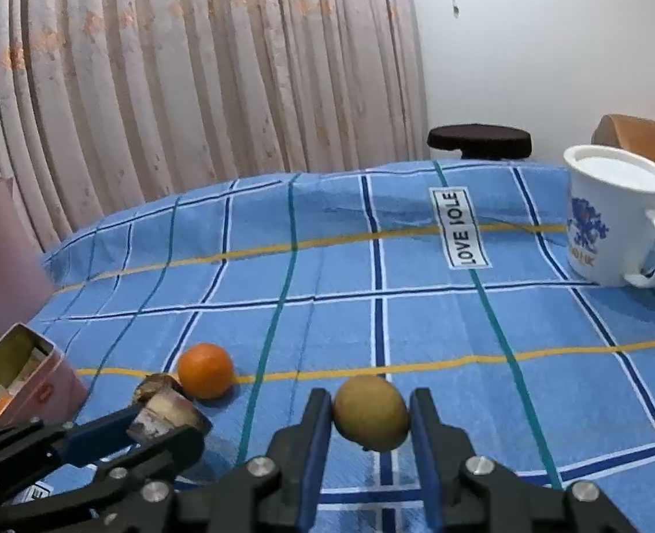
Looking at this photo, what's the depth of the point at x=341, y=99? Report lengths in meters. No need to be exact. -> Approximately 1.7 m.
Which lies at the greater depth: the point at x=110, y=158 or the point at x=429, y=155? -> The point at x=429, y=155.
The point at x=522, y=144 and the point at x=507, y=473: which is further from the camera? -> The point at x=522, y=144.
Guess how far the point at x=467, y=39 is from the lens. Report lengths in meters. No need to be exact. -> Approximately 1.9 m.
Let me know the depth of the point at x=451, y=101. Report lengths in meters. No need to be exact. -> Approximately 2.2 m.
